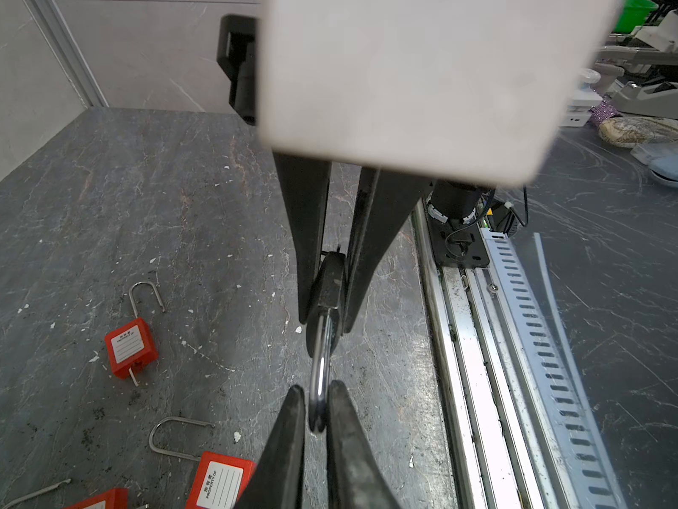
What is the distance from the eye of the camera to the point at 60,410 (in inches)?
10.51

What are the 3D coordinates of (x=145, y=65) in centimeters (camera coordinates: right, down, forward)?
(-44.0, -40.2, 59.5)

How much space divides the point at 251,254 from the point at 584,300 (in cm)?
43.1

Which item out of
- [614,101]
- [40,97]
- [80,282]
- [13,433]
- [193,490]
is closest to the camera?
[193,490]

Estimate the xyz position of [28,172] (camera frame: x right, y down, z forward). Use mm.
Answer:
(-560, -137, 462)

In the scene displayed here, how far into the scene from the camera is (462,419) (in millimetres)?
296

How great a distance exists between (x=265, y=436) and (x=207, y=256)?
0.226m

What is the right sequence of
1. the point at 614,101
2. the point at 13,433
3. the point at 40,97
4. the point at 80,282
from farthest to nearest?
1. the point at 614,101
2. the point at 40,97
3. the point at 80,282
4. the point at 13,433

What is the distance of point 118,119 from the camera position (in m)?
0.581

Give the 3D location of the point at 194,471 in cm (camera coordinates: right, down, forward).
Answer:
(-12.9, 18.0, 25.2)

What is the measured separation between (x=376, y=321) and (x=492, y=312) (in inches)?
5.62

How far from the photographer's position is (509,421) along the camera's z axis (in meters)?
0.299

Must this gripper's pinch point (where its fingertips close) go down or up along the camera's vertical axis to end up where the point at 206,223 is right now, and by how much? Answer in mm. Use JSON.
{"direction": "up", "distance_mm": 92}

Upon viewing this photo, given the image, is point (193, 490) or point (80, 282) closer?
point (193, 490)

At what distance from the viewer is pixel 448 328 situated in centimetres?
35.2

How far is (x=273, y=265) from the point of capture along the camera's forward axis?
0.385 meters

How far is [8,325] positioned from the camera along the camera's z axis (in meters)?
0.308

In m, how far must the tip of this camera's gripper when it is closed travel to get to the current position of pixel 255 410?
0.223

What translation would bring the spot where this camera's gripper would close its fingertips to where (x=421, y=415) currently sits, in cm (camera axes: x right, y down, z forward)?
(8.8, 10.0, 19.9)

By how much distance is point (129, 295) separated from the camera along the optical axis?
332 millimetres

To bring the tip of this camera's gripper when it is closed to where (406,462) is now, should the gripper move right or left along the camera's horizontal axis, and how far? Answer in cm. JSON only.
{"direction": "right", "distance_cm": 6.8}

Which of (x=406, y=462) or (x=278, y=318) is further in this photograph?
(x=278, y=318)

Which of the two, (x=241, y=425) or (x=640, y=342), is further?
(x=640, y=342)

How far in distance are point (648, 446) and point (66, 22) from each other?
1.077m

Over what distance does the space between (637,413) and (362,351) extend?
0.268 m

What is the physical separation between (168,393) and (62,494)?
0.323 feet

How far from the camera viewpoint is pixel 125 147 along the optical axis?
0.524 m
